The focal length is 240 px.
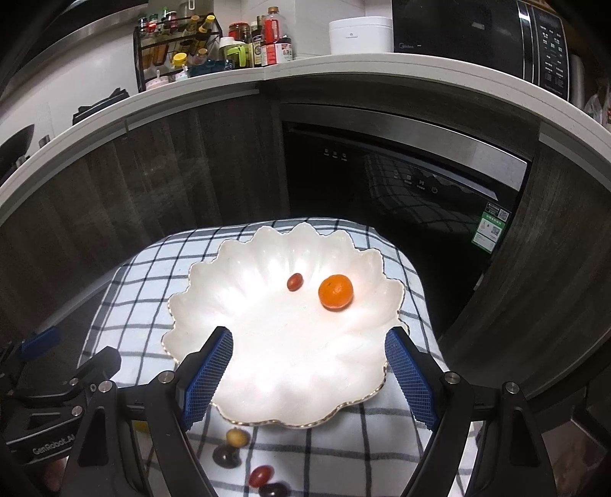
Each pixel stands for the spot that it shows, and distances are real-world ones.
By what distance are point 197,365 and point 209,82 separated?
59.8cm

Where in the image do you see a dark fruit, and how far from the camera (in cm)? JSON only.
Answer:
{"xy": [225, 456], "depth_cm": 16.4}

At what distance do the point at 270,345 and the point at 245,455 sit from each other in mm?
143

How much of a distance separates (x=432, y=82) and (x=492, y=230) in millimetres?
261

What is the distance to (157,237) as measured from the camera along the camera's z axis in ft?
1.777

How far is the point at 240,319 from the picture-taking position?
0.314m

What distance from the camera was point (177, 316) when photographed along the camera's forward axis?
0.257 meters

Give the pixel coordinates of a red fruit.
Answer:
(261, 475)

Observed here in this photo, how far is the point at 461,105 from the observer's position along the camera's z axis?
238 mm

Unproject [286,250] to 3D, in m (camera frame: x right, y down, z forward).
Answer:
(-0.035, -0.020, 0.363)

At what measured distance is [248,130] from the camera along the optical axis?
56.5cm

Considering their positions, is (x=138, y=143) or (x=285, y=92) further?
(x=285, y=92)

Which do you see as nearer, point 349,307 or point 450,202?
point 349,307

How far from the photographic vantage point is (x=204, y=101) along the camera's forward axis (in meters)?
0.436

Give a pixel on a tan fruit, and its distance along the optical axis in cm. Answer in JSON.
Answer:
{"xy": [236, 437], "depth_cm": 18.4}

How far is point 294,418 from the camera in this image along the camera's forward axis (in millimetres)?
175

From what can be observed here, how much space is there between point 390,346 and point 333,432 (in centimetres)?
16.8

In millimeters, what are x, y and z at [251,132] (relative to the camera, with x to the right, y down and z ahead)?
(-163, -370, 576)

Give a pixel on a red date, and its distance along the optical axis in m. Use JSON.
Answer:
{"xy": [294, 282], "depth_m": 0.340}

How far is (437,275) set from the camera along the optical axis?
17.65 inches

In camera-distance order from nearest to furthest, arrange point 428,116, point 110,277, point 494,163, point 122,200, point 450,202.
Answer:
point 494,163 → point 428,116 → point 450,202 → point 122,200 → point 110,277

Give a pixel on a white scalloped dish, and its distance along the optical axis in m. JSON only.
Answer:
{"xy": [274, 344], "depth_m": 0.282}
